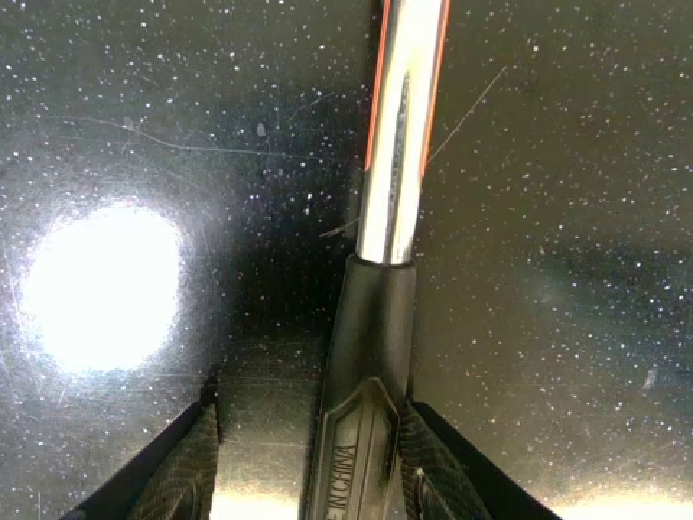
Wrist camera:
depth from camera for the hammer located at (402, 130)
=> 3.1 in
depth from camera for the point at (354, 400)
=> 3.3 in
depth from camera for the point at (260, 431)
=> 3.7 in
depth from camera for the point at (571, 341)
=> 3.9 in
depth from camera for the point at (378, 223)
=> 3.3 in
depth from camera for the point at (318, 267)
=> 3.5 in
